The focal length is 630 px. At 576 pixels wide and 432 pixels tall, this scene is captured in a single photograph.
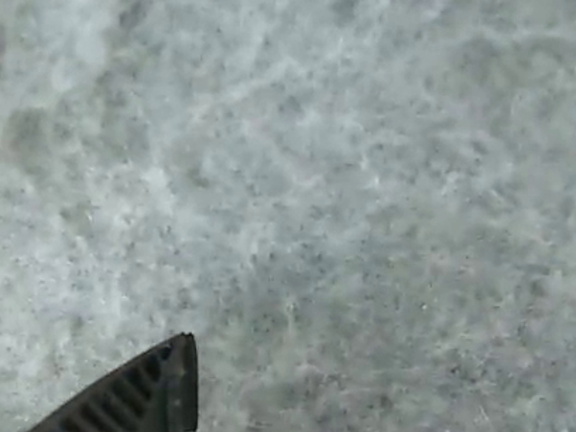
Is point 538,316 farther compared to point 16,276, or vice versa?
point 538,316

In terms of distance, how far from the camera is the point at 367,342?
5.60 inches

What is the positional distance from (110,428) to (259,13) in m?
0.085

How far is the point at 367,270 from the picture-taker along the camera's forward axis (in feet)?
0.463

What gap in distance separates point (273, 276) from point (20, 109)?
0.061 meters

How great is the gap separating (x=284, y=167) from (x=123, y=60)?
1.54 inches

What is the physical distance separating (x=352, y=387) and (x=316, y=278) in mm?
26

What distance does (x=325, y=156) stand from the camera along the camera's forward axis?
0.450 ft

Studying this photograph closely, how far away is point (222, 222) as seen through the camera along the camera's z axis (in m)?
0.133

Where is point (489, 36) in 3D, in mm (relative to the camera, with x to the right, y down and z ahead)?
(43, -38, 143)

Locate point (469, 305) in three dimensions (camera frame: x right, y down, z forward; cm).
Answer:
(4.1, 2.0, 14.7)

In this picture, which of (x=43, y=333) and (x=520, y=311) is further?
(x=520, y=311)

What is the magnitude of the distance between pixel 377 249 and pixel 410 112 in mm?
30

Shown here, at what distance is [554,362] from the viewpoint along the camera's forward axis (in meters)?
0.153

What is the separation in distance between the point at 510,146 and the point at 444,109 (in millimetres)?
18

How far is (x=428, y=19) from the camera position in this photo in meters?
0.140

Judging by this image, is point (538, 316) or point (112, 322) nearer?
point (112, 322)

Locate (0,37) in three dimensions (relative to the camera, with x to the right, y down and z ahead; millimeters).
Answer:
(-55, -35, 122)

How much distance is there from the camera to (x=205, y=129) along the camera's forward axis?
0.431 ft

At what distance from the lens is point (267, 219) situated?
135mm

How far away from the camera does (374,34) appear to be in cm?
13.8
